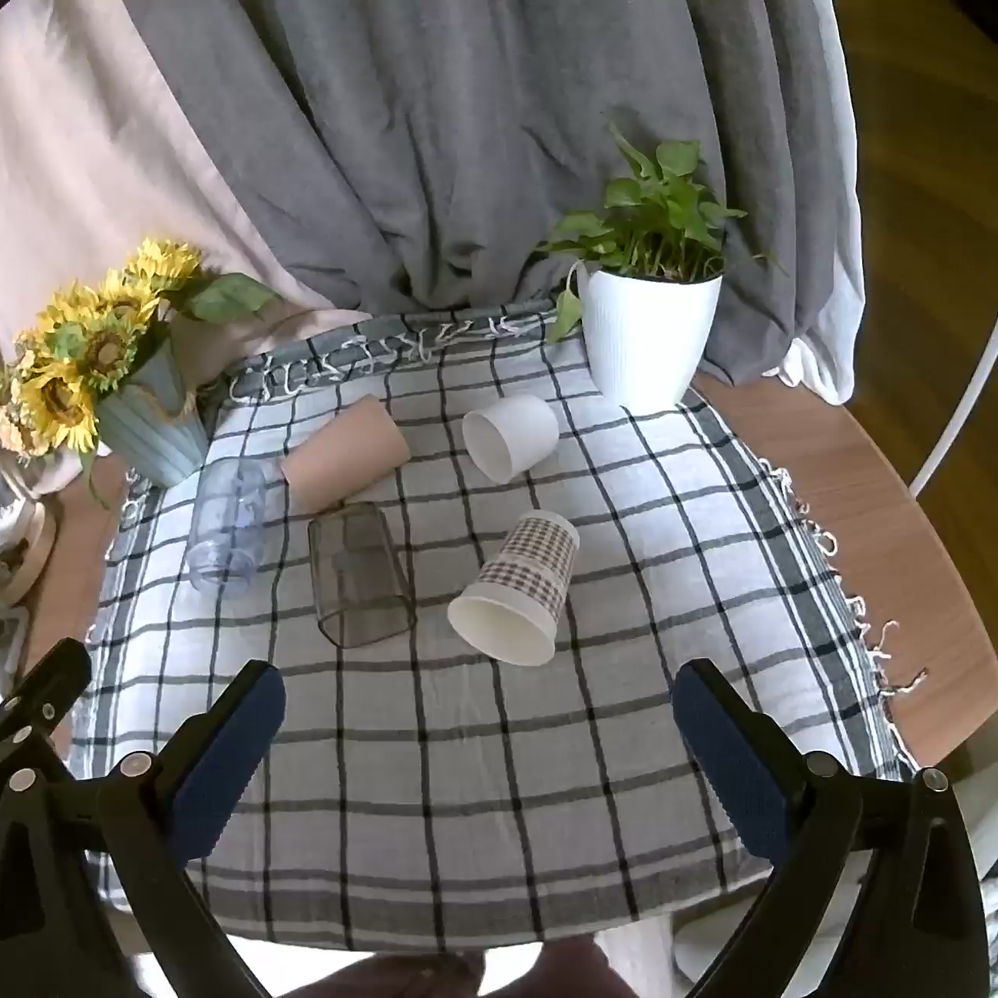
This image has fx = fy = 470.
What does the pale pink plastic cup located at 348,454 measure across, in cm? 6.7cm.
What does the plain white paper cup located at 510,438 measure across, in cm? 8.7cm.
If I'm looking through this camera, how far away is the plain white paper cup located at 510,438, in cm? 37.9cm.
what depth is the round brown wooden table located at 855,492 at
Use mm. 372mm.
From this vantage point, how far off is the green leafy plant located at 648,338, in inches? 15.2in.
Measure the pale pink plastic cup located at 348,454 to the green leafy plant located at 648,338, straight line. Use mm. 289mm.
